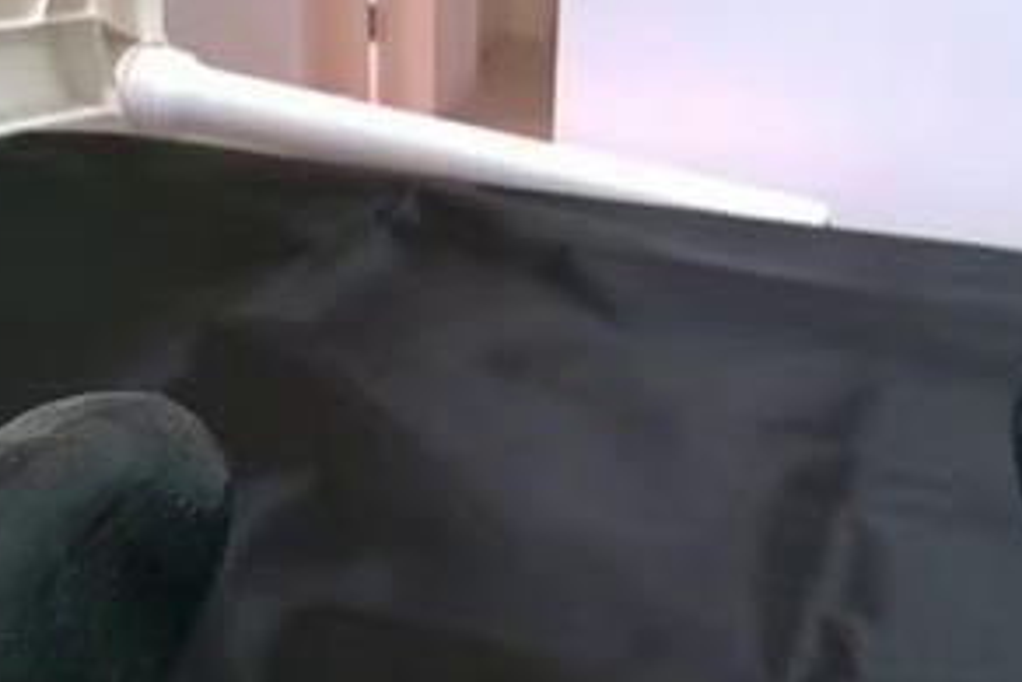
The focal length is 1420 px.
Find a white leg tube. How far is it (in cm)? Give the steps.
Location: (180, 96)
Edge pixels: (120, 82), (827, 223)
Apparent size = √((827 - 120)² + (223 - 82)²) = 721 px
Real size ≈ 36.9 cm
Distance from the camera = focal length × real size / apparent size = 1420 × 36.9 / 721 = 72.7 cm
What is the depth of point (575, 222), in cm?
58.7
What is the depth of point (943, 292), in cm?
54.3
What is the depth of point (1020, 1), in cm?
67.0
